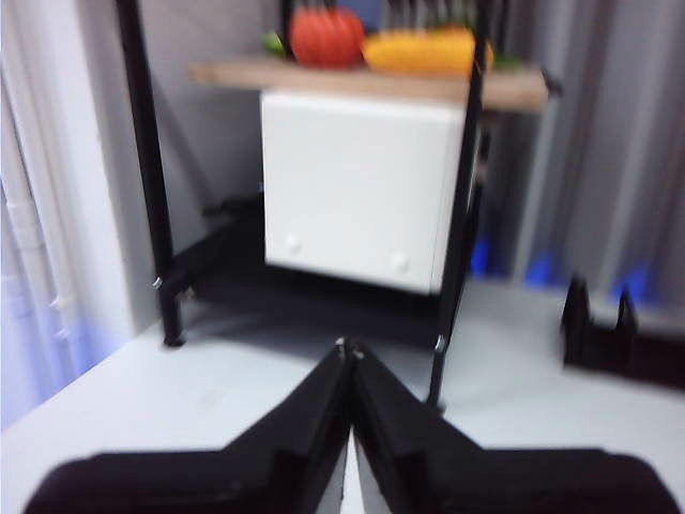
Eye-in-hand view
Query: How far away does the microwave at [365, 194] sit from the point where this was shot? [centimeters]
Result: 49.0 cm
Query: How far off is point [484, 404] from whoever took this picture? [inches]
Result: 22.4 in
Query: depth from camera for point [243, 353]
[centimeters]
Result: 63.7 cm
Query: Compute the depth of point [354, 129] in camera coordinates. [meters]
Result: 0.471 m
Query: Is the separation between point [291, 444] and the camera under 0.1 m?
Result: yes
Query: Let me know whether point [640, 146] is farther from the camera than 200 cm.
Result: no
